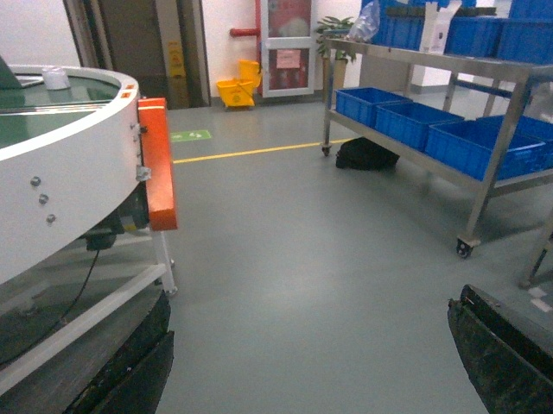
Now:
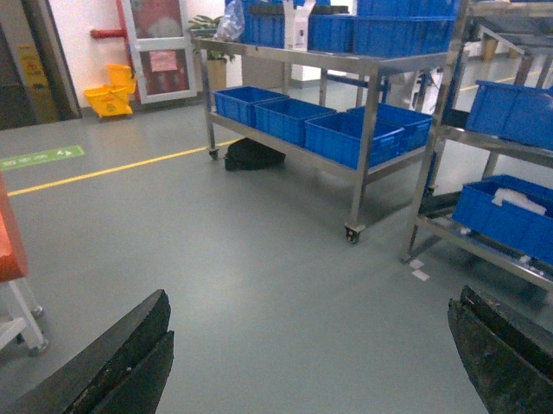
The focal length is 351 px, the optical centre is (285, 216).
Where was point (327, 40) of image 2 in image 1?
[469, 43]
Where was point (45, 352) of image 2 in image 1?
[174, 296]
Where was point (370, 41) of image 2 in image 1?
[519, 46]
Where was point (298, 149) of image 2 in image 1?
[417, 153]
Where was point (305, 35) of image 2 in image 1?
[444, 38]
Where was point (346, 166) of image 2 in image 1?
[470, 176]
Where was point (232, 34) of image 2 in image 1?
[364, 35]
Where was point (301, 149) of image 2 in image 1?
[420, 154]
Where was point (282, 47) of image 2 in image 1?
[416, 49]
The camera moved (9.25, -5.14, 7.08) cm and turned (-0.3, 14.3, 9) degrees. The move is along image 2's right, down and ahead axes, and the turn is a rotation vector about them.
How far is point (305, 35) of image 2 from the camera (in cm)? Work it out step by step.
In image 1: (444, 38)
Lens distortion: small
With the camera's turn undone = (444, 38) rotated by (0.3, -14.3, -9) degrees = (321, 33)
Shift in x = 321 - 305 = 16 px
Pixels from centre = 321 - 285 = 36 px
Depth = (focal length * move right - pixels from centre * move ahead) / shift = (351 * 9.25 - 36 * 7.08) / 16 = (3246.75 - 254.88) / 16 = 2991.87 / 16 = 187.0 cm
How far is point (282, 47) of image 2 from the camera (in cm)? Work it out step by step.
In image 1: (416, 49)
Lens distortion: small
With the camera's turn undone = (416, 49) rotated by (0.3, -14.3, -9) degrees = (298, 44)
Shift in x = 298 - 282 = 16 px
Pixels from centre = 298 - 285 = 13 px
Depth = (focal length * move right - pixels from centre * move ahead) / shift = (351 * 9.25 - 13 * 7.08) / 16 = (3246.75 - 92.04) / 16 = 3154.71 / 16 = 197.2 cm
